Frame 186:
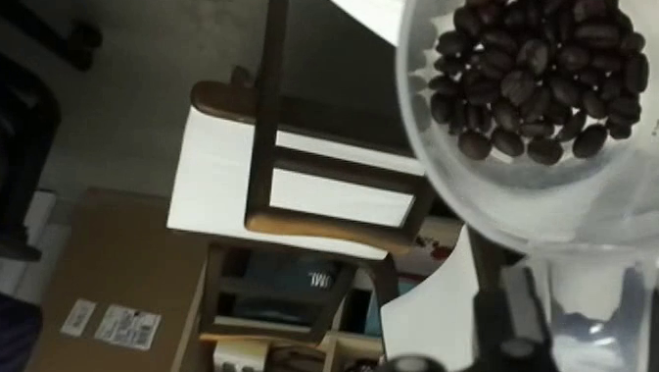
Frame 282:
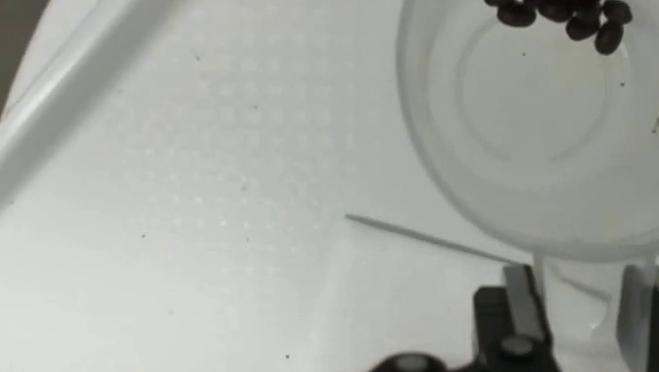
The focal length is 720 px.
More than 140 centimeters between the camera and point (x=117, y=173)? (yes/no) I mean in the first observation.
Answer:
yes
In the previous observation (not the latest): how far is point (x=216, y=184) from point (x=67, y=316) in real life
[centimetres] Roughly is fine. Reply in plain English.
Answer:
It's about 97 centimeters.
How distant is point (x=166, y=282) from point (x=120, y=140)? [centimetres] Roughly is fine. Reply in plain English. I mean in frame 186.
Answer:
Somewhere around 53 centimeters.
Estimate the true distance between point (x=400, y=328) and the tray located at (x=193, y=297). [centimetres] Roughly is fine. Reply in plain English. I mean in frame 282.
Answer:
Estimated: 11 centimeters.
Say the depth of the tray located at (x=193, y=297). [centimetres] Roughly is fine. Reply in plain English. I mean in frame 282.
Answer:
I'd say 39 centimeters.
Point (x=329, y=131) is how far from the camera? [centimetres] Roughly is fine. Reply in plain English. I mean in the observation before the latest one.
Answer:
126 centimeters.
